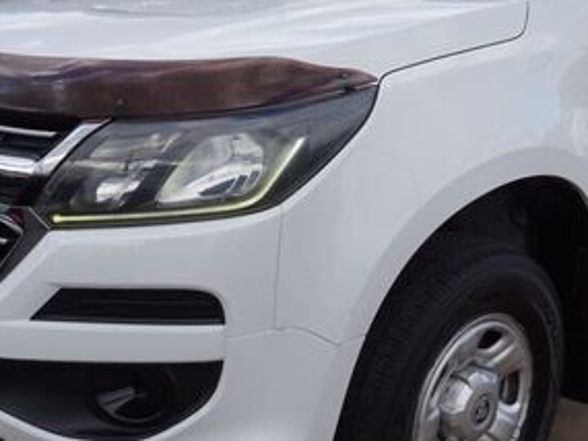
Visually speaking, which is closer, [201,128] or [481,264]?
[201,128]

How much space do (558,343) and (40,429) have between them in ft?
4.30

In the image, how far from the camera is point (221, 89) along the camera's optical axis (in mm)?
1935

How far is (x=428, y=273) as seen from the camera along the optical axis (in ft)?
7.32

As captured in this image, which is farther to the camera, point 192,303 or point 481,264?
point 481,264

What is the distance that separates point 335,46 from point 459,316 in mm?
669

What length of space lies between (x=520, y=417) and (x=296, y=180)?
109 cm

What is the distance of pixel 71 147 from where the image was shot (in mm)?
1959

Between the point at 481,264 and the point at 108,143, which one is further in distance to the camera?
the point at 481,264

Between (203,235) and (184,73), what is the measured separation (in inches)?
12.4

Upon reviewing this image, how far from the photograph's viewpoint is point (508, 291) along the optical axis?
94.3 inches

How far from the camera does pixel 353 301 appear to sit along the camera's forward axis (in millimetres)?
2002

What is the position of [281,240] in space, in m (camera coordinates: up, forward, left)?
(-0.04, 1.91, 0.02)

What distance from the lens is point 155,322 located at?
1.96m

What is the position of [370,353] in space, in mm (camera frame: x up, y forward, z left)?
(-279, 2137, -162)

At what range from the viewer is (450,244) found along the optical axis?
7.55ft

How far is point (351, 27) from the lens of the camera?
2203mm

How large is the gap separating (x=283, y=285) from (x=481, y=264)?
0.57m

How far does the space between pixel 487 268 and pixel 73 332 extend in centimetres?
92

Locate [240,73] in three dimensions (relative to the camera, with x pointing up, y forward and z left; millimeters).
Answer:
(284, 1951, 102)

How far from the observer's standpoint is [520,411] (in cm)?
263
